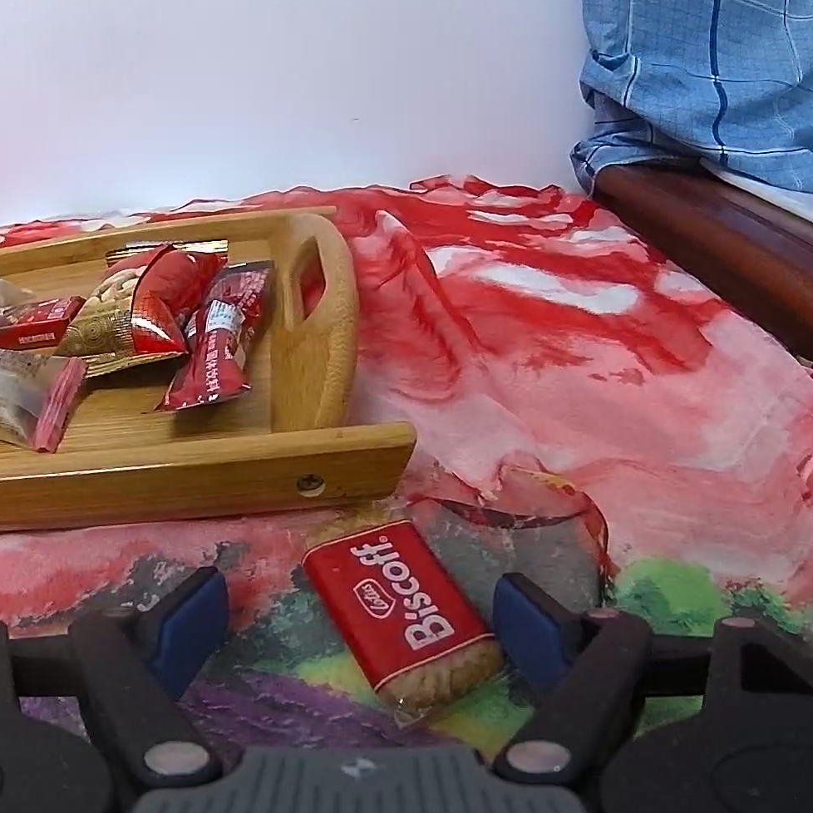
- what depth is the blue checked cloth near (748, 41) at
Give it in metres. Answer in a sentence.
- Measured from the camera, the blue checked cloth near (748, 41) is 0.473 metres away.
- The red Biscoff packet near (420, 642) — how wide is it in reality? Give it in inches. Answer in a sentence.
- A gripper closing on the red Biscoff packet near (420, 642) needs an opening of about 1.2 inches.
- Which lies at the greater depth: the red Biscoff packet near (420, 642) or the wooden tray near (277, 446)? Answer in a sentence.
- In terms of distance to the camera, between the red Biscoff packet near (420, 642) and the wooden tray near (277, 446) the larger belongs to the wooden tray.
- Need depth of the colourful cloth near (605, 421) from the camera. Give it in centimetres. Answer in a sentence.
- In this image, the depth of the colourful cloth near (605, 421) is roughly 22.4 centimetres.
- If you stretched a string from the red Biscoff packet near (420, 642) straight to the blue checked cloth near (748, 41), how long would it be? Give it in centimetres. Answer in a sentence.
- From the red Biscoff packet near (420, 642) to the blue checked cloth near (748, 41) it is 70.4 centimetres.
